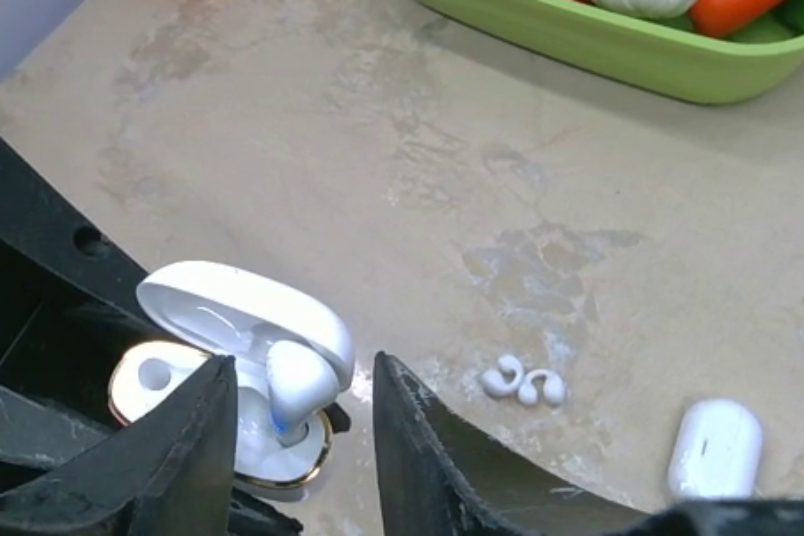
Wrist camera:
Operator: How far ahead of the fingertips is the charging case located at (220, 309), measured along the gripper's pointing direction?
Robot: 11 mm forward.
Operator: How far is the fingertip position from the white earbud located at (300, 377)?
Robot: 3 mm away.
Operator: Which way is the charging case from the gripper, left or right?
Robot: The charging case? left.
